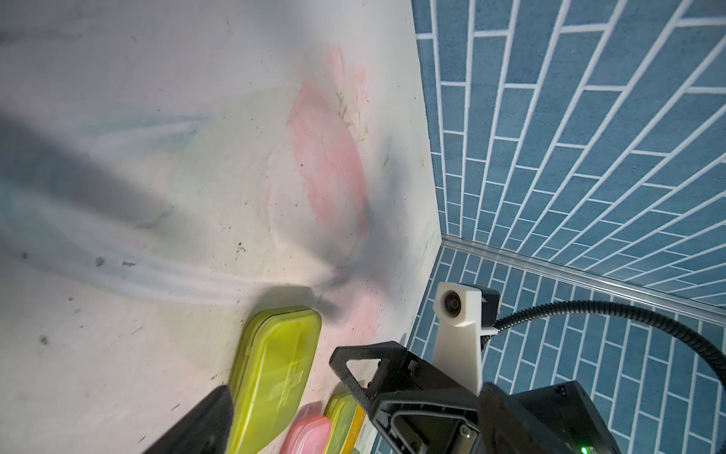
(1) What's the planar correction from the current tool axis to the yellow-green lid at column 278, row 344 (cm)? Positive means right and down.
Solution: [-5, 6]
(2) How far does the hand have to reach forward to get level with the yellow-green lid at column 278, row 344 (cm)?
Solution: 7
